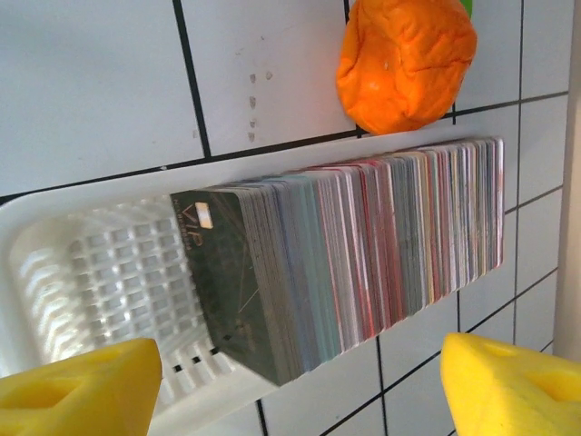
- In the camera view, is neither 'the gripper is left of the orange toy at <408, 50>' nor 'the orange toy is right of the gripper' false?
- Yes
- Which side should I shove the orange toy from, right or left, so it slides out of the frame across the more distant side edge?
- Right
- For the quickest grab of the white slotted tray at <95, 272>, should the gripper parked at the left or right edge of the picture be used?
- Left
